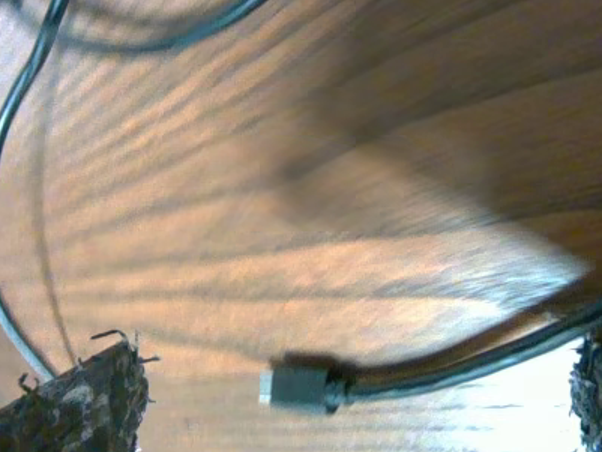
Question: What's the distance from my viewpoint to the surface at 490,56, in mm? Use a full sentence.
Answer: The estimated depth of the surface at 490,56 from the camera is 89 mm.

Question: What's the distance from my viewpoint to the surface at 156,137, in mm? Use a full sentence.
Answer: The estimated depth of the surface at 156,137 from the camera is 159 mm.

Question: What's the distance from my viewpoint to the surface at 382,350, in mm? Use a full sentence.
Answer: The estimated depth of the surface at 382,350 from the camera is 123 mm.

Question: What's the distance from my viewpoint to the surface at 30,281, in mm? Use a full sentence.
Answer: The estimated depth of the surface at 30,281 from the camera is 245 mm.

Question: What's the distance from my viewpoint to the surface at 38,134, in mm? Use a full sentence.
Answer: The estimated depth of the surface at 38,134 from the camera is 207 mm.

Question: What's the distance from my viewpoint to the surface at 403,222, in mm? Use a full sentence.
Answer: The estimated depth of the surface at 403,222 from the camera is 110 mm.

